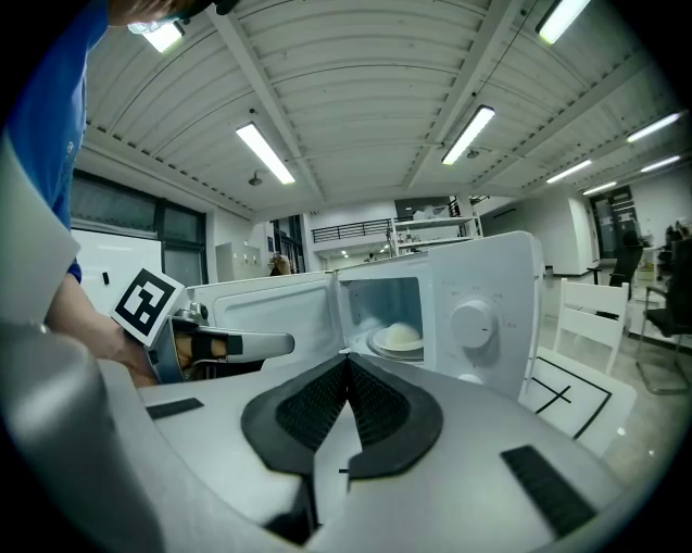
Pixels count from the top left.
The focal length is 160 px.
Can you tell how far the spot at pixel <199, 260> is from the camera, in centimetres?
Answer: Close to 248.4cm.
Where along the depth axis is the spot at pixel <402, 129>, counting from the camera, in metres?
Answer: It's roughly 1.738m from the lens.
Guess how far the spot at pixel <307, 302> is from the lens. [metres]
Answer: 0.394m, roughly.
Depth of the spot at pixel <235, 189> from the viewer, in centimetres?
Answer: Around 258.2cm.
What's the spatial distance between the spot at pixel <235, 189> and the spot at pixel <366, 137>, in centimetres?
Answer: Roughly 252.8cm in a straight line.
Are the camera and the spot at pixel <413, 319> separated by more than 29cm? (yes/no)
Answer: Yes.
